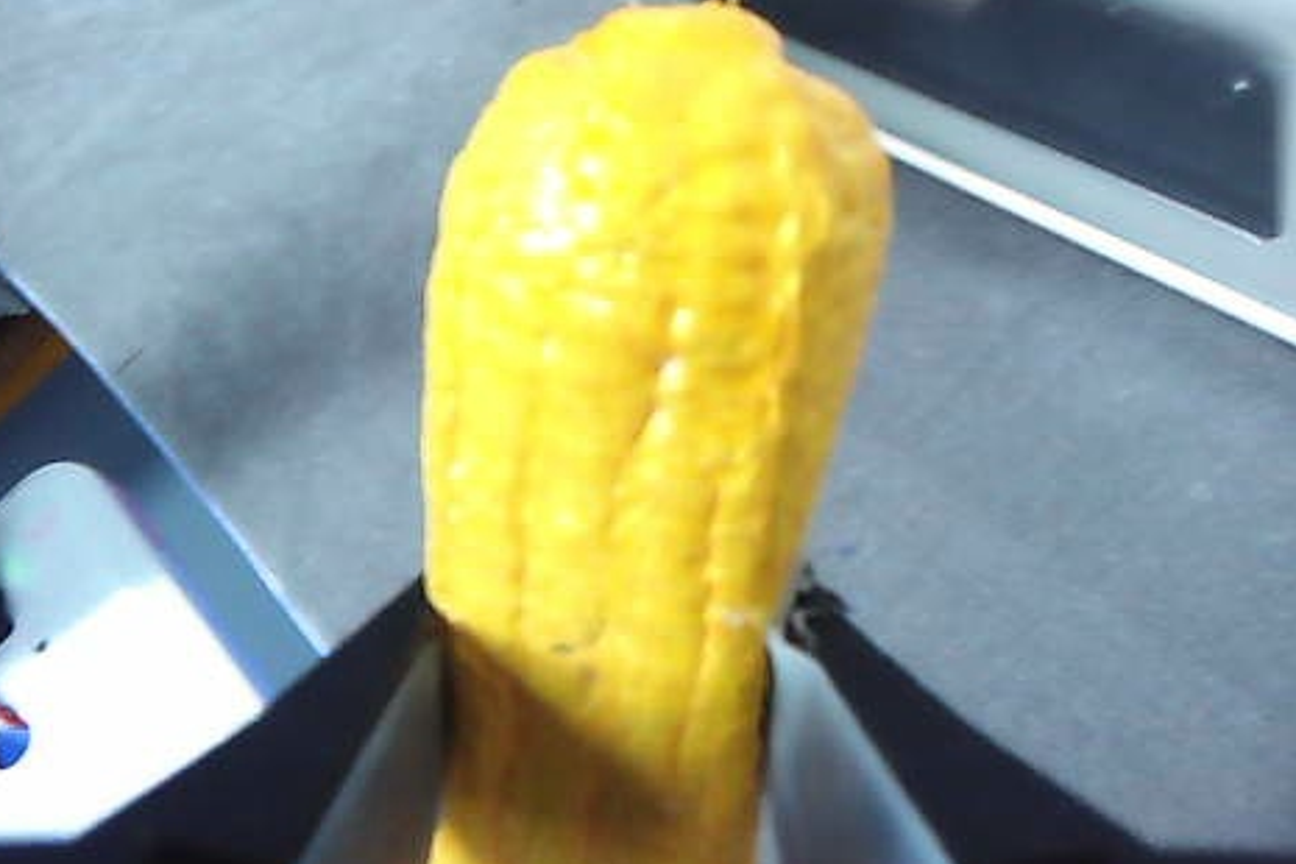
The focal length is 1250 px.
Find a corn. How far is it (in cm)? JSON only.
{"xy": [664, 216], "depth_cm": 9.5}
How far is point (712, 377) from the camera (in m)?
0.098
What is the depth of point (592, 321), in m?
0.097
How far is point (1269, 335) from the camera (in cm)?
38.8
